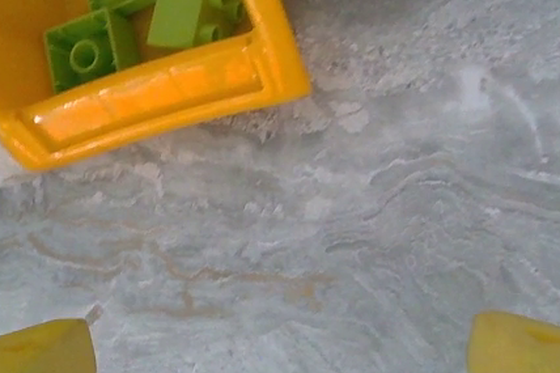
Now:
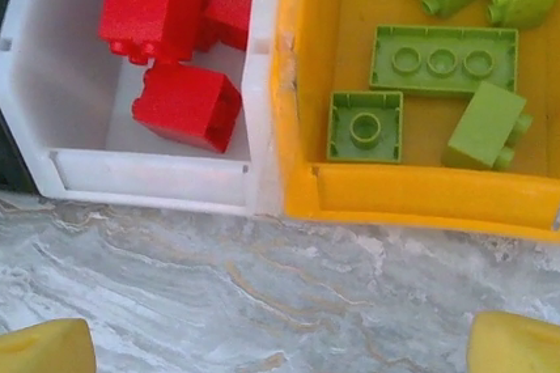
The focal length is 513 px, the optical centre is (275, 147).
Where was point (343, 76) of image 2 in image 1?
[75, 13]
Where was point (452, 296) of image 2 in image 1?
[230, 192]
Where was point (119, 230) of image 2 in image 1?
out of view
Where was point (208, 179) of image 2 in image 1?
out of view
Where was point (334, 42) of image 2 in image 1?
out of view
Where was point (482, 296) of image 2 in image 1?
[257, 181]
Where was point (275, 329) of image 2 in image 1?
[86, 283]
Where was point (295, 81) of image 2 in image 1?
out of view
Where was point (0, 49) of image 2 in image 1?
out of view
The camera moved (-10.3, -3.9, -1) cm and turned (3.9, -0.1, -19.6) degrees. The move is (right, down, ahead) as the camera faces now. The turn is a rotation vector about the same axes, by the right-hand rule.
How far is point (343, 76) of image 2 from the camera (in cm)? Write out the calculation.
Match in image 1: (75, 13)
Lens distortion: small
Corrected for the turn = (75, 13) rotated by (-3.9, 0.1, 19.6) degrees = (129, -8)
Parallax in x = 129 − 343 = -214 px
Pixels from centre = 129 − 275 = -146 px
Depth = (focal length × move right − pixels from centre × move ahead) / parallax = (513 × (-10.3) − (-146) × (-1)) / (-214) = (-5283.9 − 146) / (-214) = -5429.9 / (-214) = 25.4 cm
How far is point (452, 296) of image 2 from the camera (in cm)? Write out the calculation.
Match in image 1: (230, 192)
Lens distortion: small
Corrected for the turn = (230, 192) rotated by (-3.9, 0.1, 19.6) degrees = (212, 209)
Parallax in x = 212 − 452 = -240 px
Pixels from centre = 212 − 275 = -63 px
Depth = (focal length × move right − pixels from centre × move ahead) / parallax = (513 × (-10.3) − (-63) × (-1)) / (-240) = (-5283.9 − 63) / (-240) = -5346.9 / (-240) = 22.3 cm
